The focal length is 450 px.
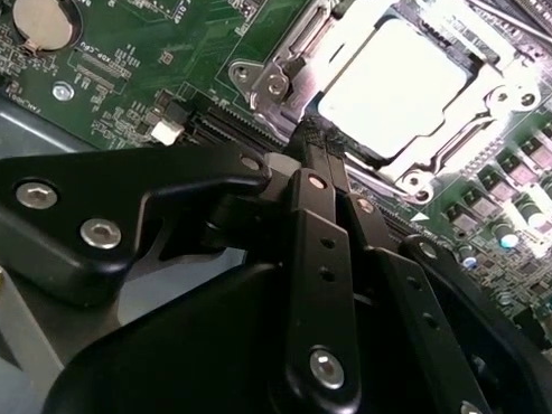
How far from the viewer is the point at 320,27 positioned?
14.6 centimetres

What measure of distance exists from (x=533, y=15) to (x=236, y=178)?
0.120 meters

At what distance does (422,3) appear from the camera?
5.62 inches

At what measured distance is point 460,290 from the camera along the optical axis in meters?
0.106

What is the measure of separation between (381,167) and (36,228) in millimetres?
138

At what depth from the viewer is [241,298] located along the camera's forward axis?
7.9cm

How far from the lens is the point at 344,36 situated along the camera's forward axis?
147 millimetres

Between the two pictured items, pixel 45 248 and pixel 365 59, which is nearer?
pixel 45 248

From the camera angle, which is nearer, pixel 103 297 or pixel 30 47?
pixel 103 297

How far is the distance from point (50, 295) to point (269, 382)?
37 millimetres

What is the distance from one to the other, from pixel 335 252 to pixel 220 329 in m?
0.031

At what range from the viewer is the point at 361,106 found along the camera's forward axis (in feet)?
0.528

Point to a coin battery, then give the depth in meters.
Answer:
[44, 18], 0.147 meters

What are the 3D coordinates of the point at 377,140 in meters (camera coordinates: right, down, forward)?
(0.039, -0.026, 0.170)

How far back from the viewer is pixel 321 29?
14.7 centimetres

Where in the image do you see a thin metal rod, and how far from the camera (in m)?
(496,9), 0.145 m

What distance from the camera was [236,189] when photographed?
106 millimetres

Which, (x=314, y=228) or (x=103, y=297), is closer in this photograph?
(x=103, y=297)

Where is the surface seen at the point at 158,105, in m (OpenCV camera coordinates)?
(-0.046, -0.040, 0.171)

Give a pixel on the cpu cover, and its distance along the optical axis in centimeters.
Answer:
(309, 33), 14.7 centimeters
